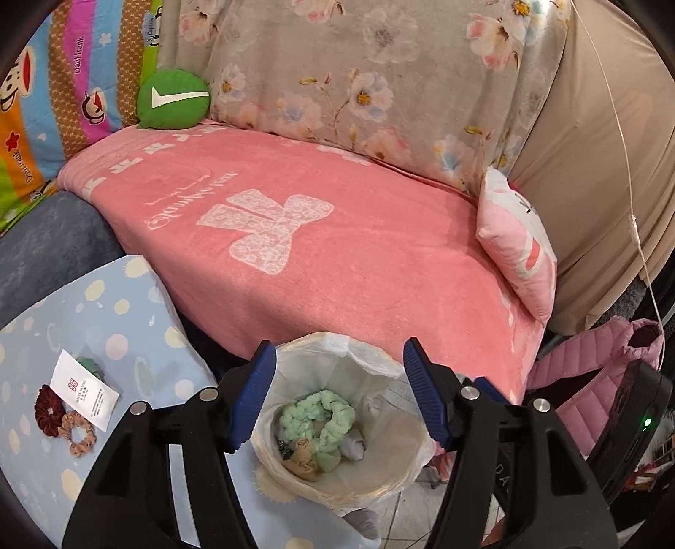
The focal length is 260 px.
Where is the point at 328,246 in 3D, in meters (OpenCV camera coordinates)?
(-0.020, -0.053, 0.501)

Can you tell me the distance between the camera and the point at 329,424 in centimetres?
42.3

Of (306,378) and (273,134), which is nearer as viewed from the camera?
(306,378)

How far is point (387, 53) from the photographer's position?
1.893ft

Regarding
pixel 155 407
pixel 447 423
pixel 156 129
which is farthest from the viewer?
pixel 156 129

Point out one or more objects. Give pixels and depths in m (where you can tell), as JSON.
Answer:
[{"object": "pink blanket", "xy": [338, 237], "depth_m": 0.527}, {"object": "dark red scrunchie", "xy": [44, 410]}, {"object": "beige cloth", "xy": [302, 458], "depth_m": 0.367}, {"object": "dotted blue table", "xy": [106, 321]}, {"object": "green round cushion", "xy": [173, 99], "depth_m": 0.751}, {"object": "white bag", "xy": [371, 363], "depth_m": 0.363}]

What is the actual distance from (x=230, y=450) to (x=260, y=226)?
18.43 inches

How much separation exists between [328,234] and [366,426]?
15.33 inches

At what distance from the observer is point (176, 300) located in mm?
496

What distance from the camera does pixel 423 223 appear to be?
63.8 centimetres

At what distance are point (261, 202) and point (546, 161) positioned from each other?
0.867m

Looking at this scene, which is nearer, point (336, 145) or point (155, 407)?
point (155, 407)

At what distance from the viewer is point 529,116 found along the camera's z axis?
0.520m

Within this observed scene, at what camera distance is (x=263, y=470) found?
24.0cm

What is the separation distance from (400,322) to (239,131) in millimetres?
976

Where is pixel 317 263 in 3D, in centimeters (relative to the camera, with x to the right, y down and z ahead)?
(-3.7, -1.9, 46.1)

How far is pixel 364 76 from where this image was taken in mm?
657

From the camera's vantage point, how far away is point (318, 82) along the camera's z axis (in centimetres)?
71.5
